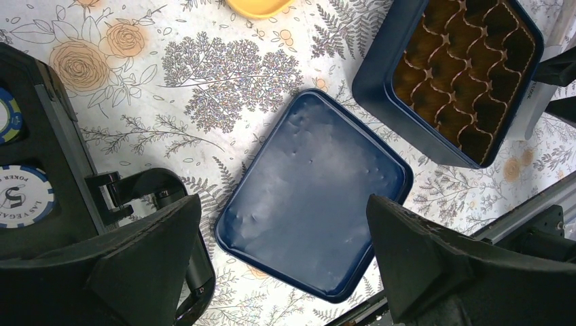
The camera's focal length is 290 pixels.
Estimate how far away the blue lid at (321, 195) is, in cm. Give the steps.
Physical size ≈ 19.4 cm
Edge pixels: (272, 275), (365, 125)
Size in pixels = √((365 − 272)² + (275 − 125)²) = 176 px
Depth = focal length × physical size / size in pixels = 290 × 19.4 / 176 = 32.0 cm
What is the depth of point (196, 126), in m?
0.265
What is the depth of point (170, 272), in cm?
11.0
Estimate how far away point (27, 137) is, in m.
0.181
